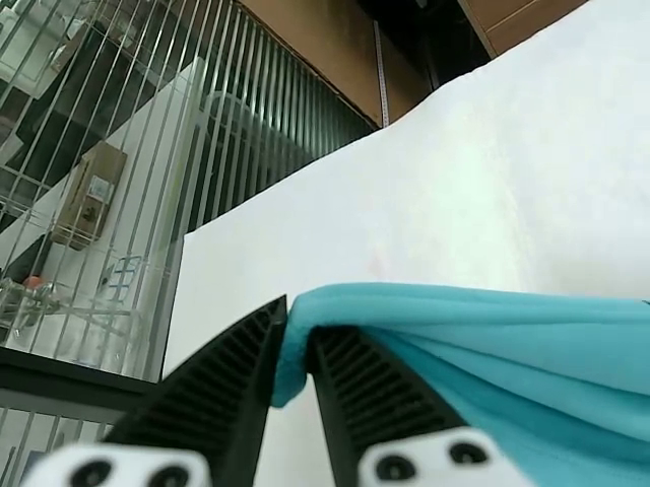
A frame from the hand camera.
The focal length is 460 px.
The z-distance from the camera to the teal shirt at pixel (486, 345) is 5 in.
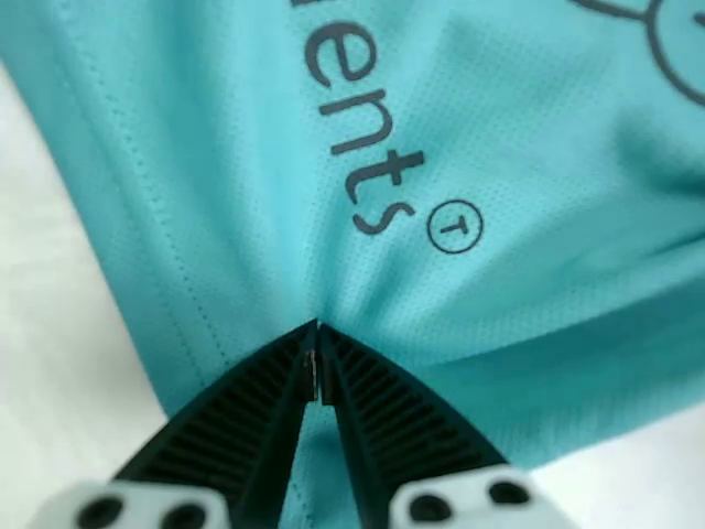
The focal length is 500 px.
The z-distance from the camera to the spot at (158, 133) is 4 in.
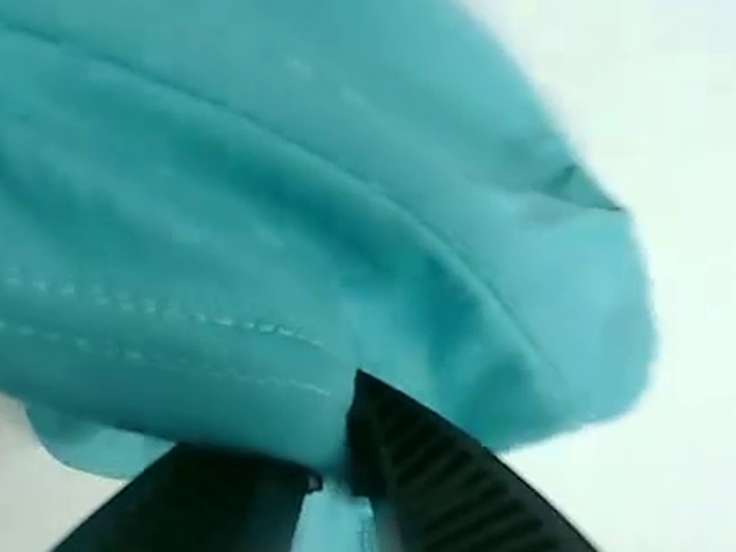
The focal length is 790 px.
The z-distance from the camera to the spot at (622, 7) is 7 in.
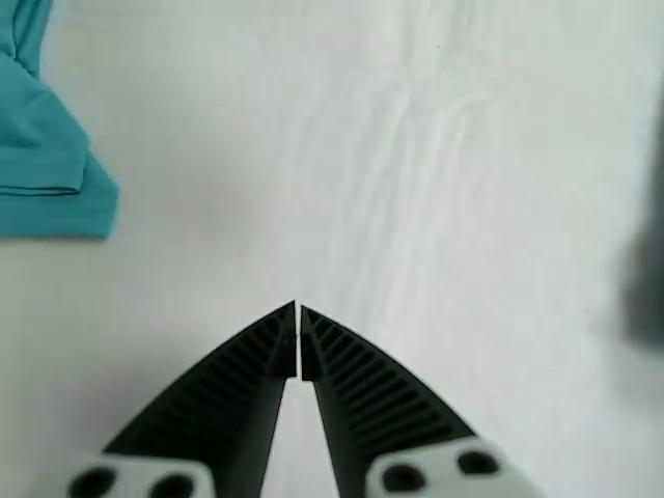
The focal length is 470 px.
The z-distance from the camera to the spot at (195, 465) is 3 in.
